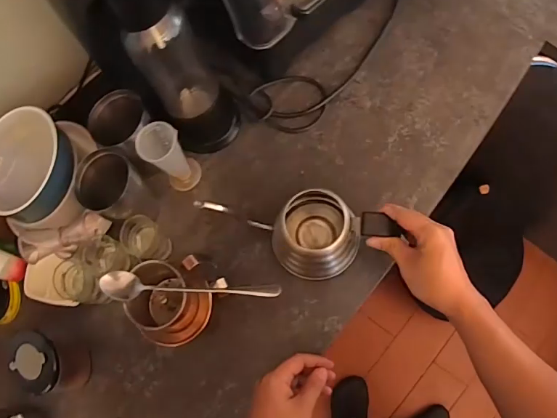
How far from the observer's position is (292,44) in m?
0.659

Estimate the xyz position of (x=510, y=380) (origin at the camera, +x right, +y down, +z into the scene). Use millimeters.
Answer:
(215, 172, 366)

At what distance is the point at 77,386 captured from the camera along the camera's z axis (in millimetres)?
568

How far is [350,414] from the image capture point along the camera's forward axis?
1.254 meters

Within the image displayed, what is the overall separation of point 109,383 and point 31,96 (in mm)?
422

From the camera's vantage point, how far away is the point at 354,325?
133.4 centimetres

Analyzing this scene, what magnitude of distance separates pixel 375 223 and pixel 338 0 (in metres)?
0.401

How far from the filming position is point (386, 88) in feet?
2.135

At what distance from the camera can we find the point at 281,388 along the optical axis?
18.13 inches

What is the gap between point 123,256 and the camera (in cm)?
55.6

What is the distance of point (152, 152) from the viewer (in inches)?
21.44

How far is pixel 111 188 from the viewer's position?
0.520m

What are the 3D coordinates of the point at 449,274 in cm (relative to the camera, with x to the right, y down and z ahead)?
(17.6, 7.1, 43.8)

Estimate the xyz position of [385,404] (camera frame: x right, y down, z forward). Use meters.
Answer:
(0.309, 0.609, 1.256)
